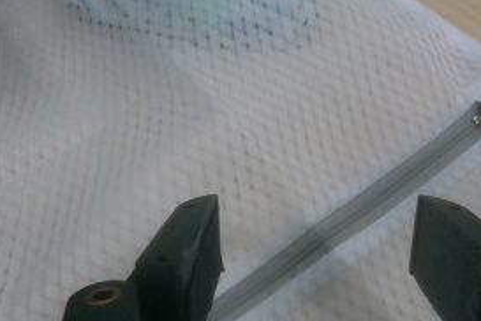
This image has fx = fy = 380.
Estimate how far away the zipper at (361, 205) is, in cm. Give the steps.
Actual span ≈ 1.3 cm
Edge pixels: (355, 197), (372, 221)
Span in the image = √((372 - 355)² + (221 - 197)²) = 29 px
Depth = focal length × actual span / span in the image = 380 × 1.3 / 29 = 17.0 cm
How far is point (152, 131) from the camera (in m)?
0.19
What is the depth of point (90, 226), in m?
0.17
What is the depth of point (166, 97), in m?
0.20
